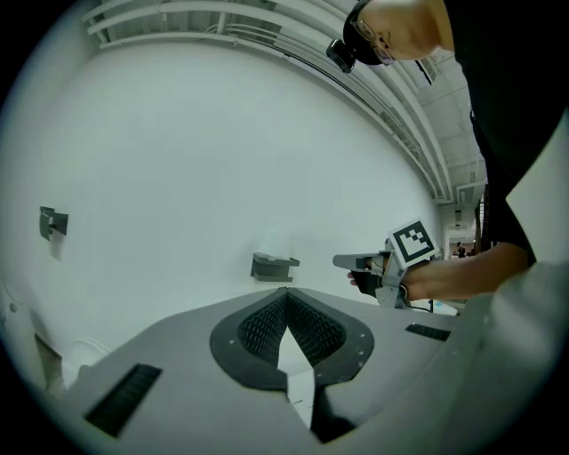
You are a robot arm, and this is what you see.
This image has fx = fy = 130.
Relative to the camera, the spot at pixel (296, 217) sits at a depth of 62.6 cm.
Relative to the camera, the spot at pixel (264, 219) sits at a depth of 56.0 cm.
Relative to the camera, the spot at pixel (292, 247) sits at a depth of 61.1 cm.
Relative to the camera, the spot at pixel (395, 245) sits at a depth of 18.4 cm.
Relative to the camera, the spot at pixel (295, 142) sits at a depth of 65.2 cm.
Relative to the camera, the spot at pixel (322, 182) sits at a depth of 70.6 cm.
